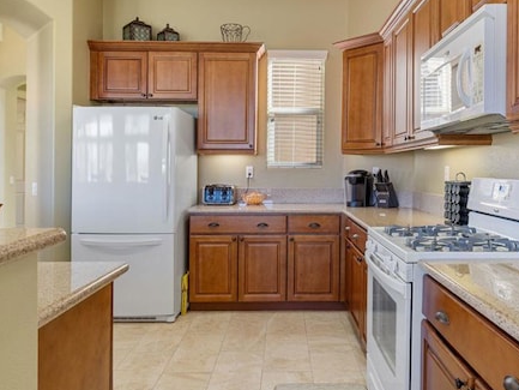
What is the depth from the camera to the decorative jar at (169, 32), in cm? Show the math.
Edge pixels: (156, 34), (180, 34)
True size across the line of sight ≈ 22.9 cm
Size in the image = 180 − 156 = 24 px
Focal length ≈ 420 px
Distance from the camera = focal length × true size ÷ size in the image = 420 × 22.9 ÷ 24 = 400.8 cm
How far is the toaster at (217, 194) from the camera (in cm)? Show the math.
Edge pixels: (202, 194), (236, 194)
True size across the line of sight ≈ 32.9 cm
Size in the image = 236 − 202 = 34 px
Distance from the camera = focal length × true size ÷ size in the image = 420 × 32.9 ÷ 34 = 406.4 cm
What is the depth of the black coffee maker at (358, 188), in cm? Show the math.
Edge pixels: (358, 169), (358, 207)
True size across the line of sight ≈ 34.7 cm
Size in the image = 207 − 169 = 38 px
Distance from the camera = focal length × true size ÷ size in the image = 420 × 34.7 ÷ 38 = 383.5 cm
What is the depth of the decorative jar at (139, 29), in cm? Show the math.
Edge pixels: (122, 29), (152, 29)
True size across the line of sight ≈ 28.9 cm
Size in the image = 152 − 122 = 30 px
Distance from the camera = focal length × true size ÷ size in the image = 420 × 28.9 ÷ 30 = 404.6 cm
